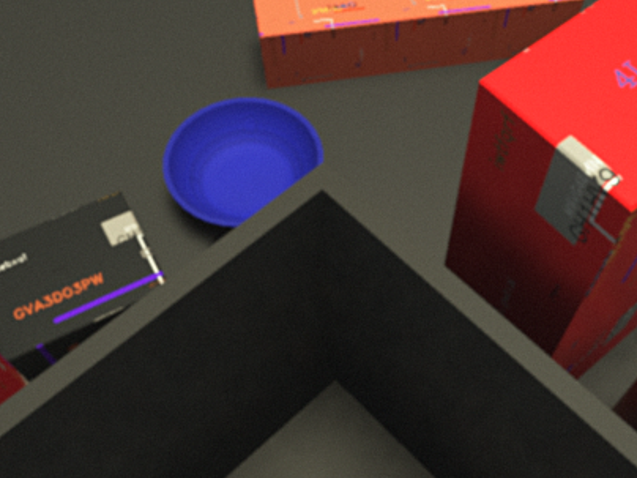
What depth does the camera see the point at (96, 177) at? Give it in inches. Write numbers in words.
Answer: nineteen inches
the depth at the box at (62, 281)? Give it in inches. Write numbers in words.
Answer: sixteen inches
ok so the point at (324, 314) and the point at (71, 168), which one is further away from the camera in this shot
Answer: the point at (71, 168)
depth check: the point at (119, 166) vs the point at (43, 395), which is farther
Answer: the point at (119, 166)
